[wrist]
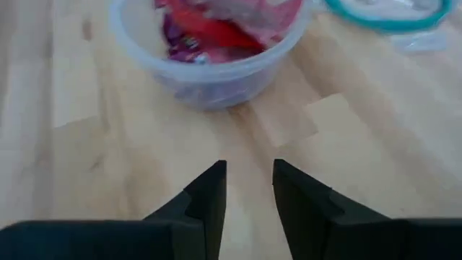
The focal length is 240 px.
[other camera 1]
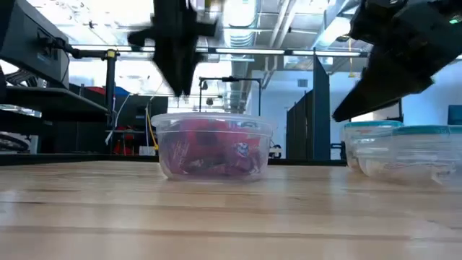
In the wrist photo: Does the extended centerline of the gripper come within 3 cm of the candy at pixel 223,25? no
